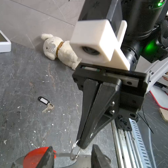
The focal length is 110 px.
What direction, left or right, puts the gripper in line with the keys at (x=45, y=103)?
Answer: left
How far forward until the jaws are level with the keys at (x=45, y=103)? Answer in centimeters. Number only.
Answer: 30.6
